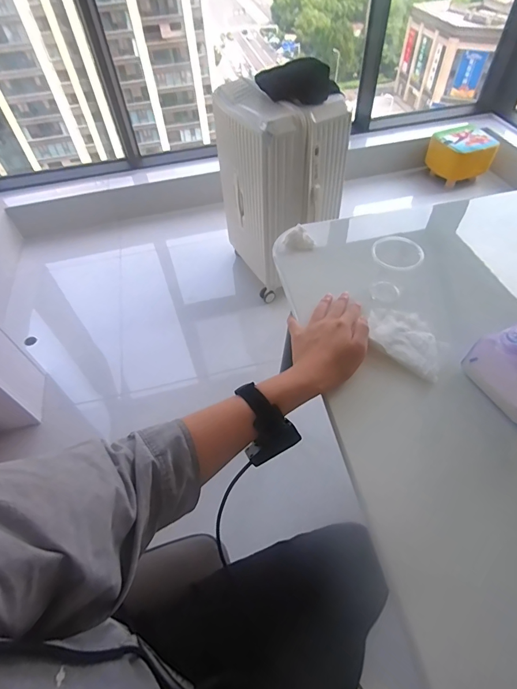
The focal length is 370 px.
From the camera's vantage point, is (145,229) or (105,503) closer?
(105,503)

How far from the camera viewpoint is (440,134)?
2.085 metres

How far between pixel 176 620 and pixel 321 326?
46.4 centimetres

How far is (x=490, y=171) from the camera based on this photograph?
2038 millimetres

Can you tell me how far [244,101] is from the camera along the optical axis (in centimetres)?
126.2

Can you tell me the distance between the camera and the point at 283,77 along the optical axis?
3.813 feet

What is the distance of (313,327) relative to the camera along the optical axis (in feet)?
1.716

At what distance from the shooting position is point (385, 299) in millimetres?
582

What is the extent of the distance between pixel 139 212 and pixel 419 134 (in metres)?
1.713

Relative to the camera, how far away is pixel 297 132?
1113 mm

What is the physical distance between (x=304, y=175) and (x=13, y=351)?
1.272 m

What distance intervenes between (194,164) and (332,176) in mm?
1141

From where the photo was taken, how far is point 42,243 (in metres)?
2.225

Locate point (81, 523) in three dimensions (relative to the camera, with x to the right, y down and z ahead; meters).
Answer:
(-0.125, 0.126, 0.263)

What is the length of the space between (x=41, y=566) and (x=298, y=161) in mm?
1233

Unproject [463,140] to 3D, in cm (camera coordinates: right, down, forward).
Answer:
(112.3, -111.6, 204.7)

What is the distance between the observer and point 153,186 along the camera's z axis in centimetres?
219.7

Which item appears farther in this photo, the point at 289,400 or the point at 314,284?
the point at 314,284

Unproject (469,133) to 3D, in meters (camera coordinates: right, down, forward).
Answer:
(1.165, -1.165, 2.060)

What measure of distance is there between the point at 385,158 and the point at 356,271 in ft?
6.429

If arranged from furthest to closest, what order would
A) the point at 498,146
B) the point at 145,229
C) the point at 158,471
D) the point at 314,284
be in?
1. the point at 145,229
2. the point at 498,146
3. the point at 314,284
4. the point at 158,471

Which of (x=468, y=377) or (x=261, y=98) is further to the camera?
(x=261, y=98)

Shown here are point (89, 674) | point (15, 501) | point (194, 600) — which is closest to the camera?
point (15, 501)
